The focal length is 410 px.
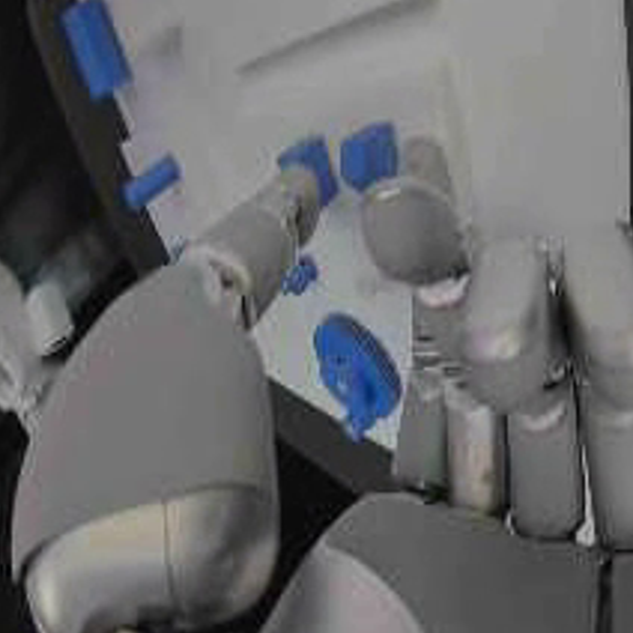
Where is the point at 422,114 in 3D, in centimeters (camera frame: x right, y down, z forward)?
(3.2, -5.0, 11.6)

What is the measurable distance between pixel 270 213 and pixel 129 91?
255 millimetres

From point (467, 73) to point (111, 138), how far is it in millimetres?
420

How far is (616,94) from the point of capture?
0.075 meters

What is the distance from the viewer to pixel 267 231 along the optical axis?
0.328ft

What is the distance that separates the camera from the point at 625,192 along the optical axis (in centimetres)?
8.6

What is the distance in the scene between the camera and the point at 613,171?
85 millimetres

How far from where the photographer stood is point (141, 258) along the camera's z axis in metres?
0.557

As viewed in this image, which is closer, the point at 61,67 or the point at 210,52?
the point at 210,52

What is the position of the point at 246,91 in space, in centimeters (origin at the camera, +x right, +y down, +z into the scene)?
(-3.5, -8.4, 17.7)

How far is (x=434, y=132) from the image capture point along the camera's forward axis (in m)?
0.115

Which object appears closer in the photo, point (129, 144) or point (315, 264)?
point (315, 264)

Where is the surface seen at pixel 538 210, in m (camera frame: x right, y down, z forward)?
(0.068, -0.026, 0.109)

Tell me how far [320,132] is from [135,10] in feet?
0.469

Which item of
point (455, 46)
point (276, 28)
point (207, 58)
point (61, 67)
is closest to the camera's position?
point (455, 46)

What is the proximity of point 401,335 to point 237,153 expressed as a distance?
4.53 inches

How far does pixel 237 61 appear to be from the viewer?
161 millimetres

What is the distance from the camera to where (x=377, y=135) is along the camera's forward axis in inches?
4.74

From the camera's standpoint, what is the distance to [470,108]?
0.354 ft

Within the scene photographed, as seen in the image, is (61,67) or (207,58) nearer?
(207,58)

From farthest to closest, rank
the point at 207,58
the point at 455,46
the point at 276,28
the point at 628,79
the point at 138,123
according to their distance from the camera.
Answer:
the point at 138,123 → the point at 207,58 → the point at 276,28 → the point at 455,46 → the point at 628,79

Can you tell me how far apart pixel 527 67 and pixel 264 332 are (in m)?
0.274

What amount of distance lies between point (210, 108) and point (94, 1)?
14.0 cm
